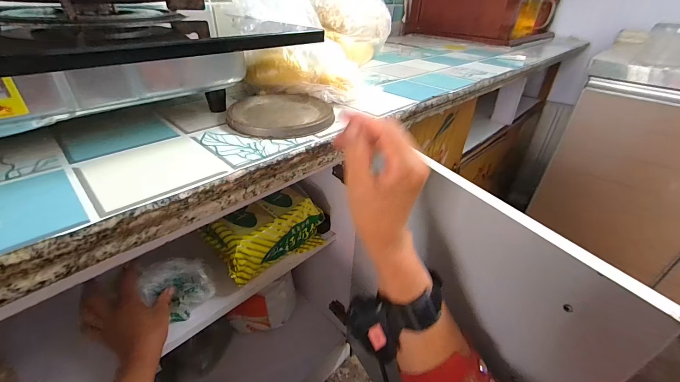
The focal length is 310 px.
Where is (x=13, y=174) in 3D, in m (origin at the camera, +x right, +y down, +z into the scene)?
(-0.267, -0.014, 0.250)

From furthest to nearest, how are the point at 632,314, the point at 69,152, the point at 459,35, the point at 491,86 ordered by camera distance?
the point at 459,35 → the point at 491,86 → the point at 69,152 → the point at 632,314

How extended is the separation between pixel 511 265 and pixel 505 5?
37.90 inches

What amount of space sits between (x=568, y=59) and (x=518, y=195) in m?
0.68

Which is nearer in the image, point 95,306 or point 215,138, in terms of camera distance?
point 215,138

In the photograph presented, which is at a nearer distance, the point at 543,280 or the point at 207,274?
the point at 543,280

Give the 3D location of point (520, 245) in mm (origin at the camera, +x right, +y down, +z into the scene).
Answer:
(177, 53, 301)

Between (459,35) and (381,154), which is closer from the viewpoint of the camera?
(381,154)

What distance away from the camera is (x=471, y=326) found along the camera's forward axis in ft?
1.23

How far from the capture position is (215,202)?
0.27 meters

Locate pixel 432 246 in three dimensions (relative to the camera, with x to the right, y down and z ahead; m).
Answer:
(0.122, 0.074, 0.405)

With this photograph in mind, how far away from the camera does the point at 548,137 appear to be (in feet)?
4.58

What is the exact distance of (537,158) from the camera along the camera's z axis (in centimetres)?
147.9

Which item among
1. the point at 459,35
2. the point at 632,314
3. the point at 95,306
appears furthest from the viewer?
the point at 459,35

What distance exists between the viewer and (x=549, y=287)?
0.28m

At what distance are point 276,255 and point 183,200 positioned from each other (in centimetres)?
33.0

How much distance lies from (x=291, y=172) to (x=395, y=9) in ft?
3.53

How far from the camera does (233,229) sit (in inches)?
19.88

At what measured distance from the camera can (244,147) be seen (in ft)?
1.00

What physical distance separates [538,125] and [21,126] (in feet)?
5.46

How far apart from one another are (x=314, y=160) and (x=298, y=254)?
30.6cm

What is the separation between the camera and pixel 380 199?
0.811 ft

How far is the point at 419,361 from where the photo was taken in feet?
1.02
